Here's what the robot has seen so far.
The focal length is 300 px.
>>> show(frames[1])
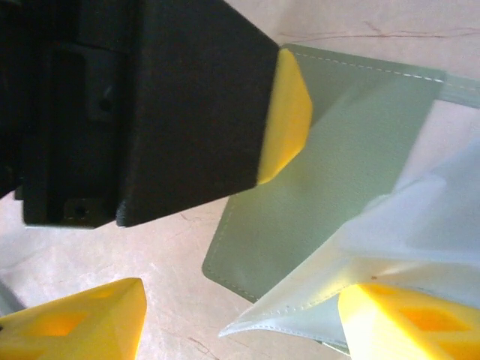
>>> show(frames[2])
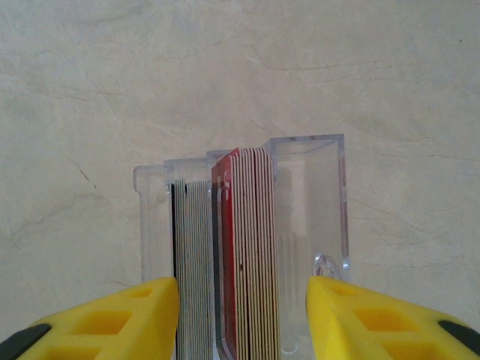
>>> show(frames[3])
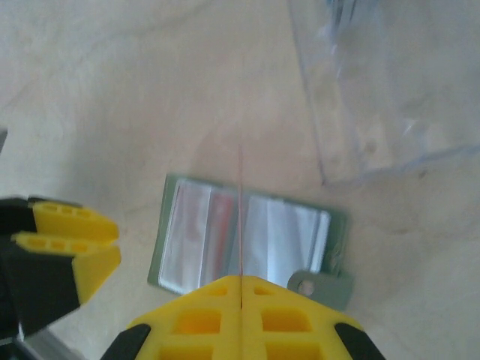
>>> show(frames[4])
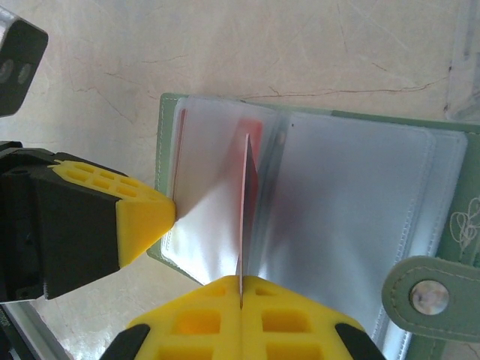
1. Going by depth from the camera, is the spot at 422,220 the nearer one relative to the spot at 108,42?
yes
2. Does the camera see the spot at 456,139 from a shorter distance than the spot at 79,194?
yes
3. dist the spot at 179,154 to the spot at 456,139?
126 mm
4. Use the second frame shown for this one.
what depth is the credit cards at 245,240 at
96 mm
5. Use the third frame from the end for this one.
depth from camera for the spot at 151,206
196 mm
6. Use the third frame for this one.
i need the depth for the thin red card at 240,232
230 mm
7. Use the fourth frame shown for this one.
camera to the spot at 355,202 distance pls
113 mm
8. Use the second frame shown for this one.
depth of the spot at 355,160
188 mm
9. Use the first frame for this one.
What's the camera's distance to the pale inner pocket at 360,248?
108 mm
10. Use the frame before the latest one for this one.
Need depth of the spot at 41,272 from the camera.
169 mm
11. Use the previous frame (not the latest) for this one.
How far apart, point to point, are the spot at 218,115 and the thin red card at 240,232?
104 mm
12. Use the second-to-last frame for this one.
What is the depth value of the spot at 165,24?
295 mm
